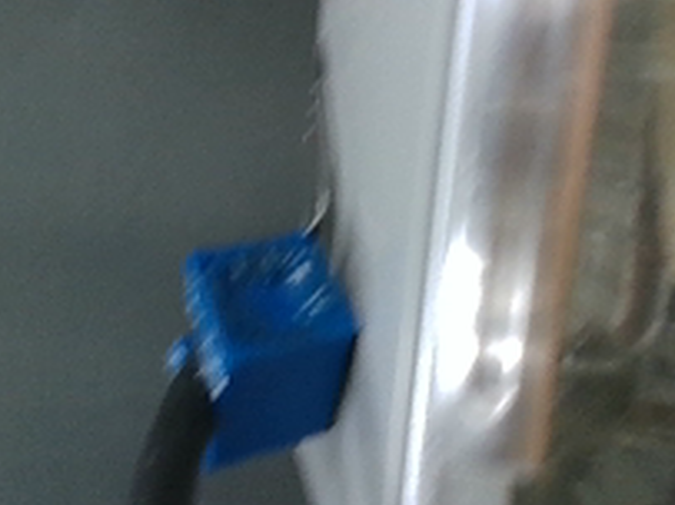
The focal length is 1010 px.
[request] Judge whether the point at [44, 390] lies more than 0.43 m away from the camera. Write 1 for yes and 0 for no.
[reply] 1
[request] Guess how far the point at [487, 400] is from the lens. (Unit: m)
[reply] 0.178
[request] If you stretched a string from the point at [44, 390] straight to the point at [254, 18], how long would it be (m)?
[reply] 0.278
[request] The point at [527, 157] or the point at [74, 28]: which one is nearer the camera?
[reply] point at [527, 157]
